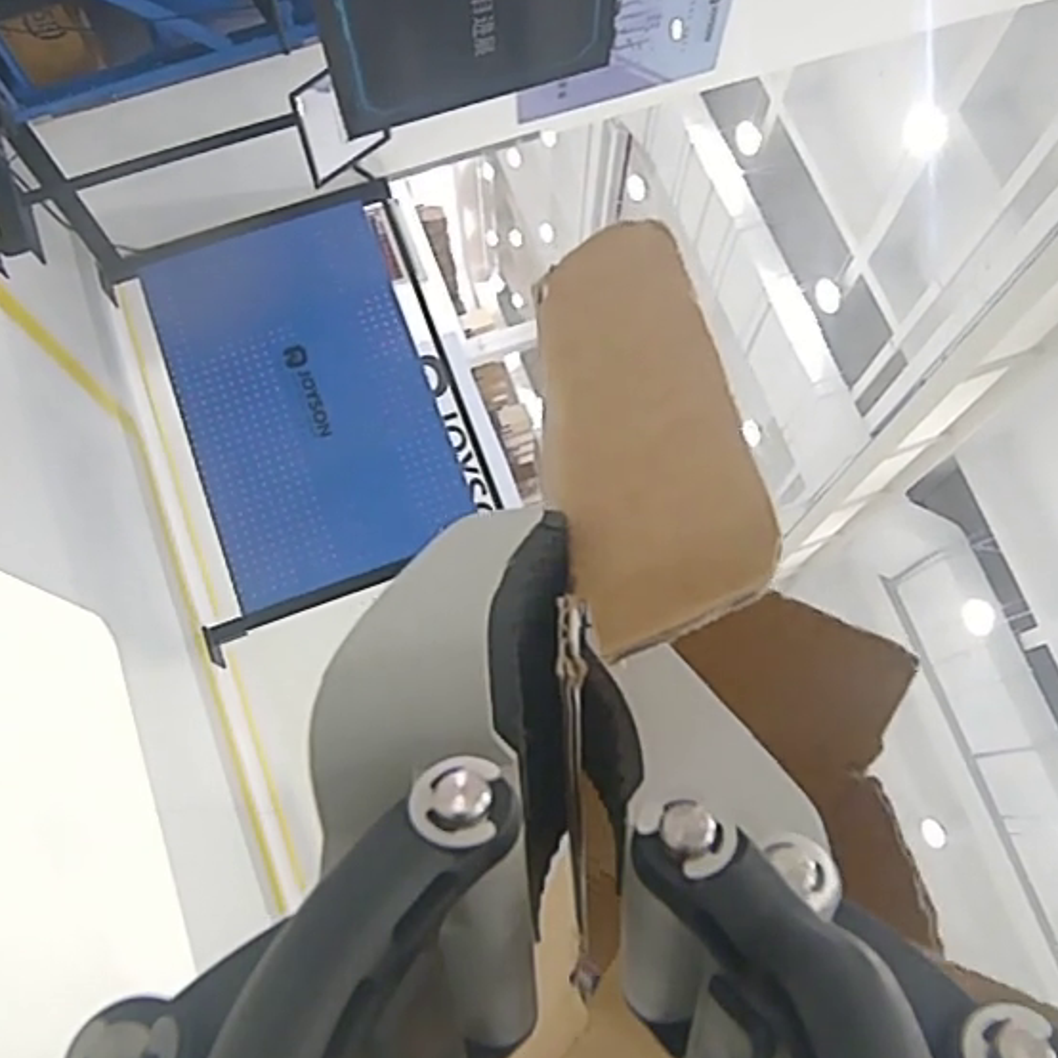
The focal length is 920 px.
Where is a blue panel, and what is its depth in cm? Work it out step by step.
Position in the image: (302, 411)
Edges: (190, 444), (418, 364)
Size in the image = √((418 - 190)² + (444 - 364)²) = 242 px
Real size ≈ 86.3 cm
Distance = focal length · real size / size in the image = 920 · 86.3 / 242 = 328.1 cm
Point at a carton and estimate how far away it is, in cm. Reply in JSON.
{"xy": [655, 432], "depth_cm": 12.2}
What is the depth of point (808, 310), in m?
5.814
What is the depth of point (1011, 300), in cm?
455.8
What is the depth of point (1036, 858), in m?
5.825
